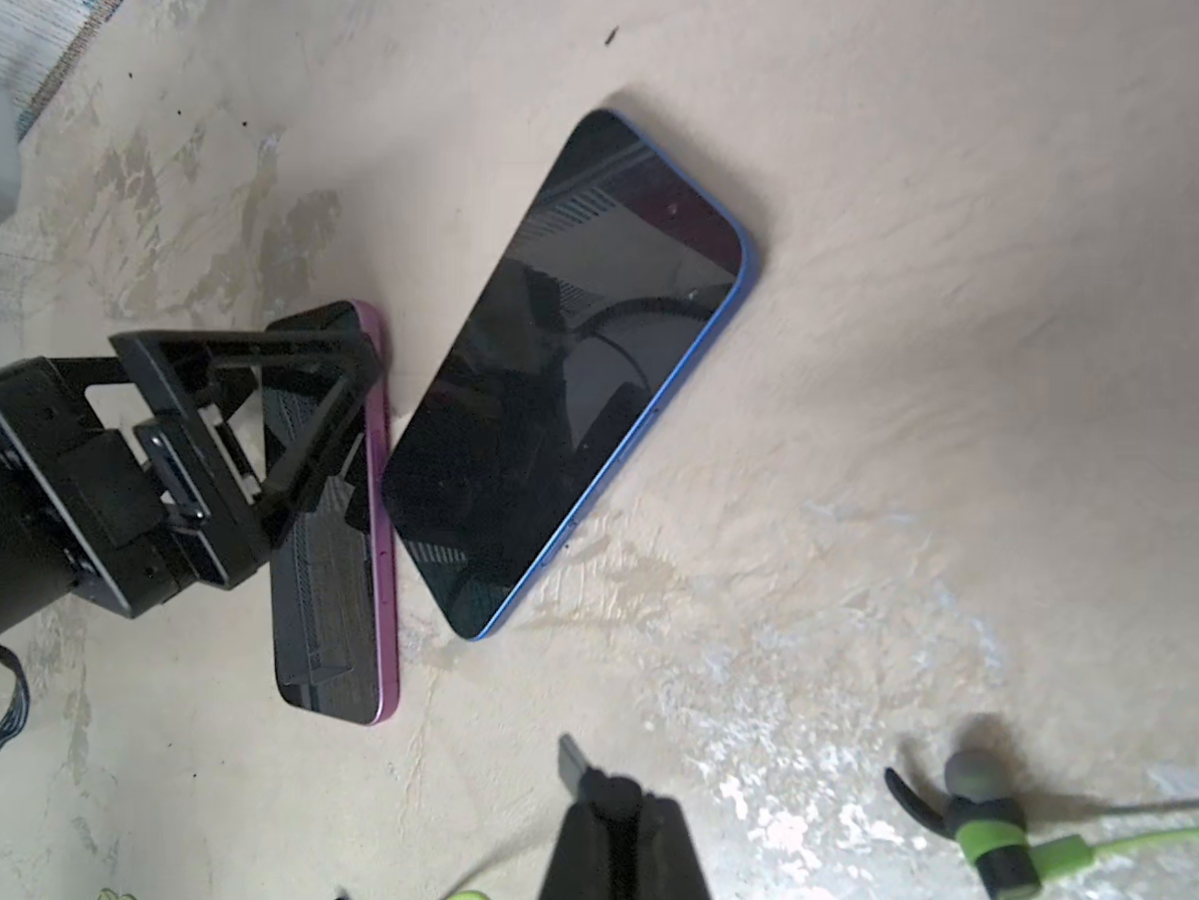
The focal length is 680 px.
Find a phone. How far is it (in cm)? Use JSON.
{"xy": [622, 275], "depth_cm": 19.1}
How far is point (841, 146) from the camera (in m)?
0.162
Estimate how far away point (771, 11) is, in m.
0.171
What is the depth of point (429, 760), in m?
0.243
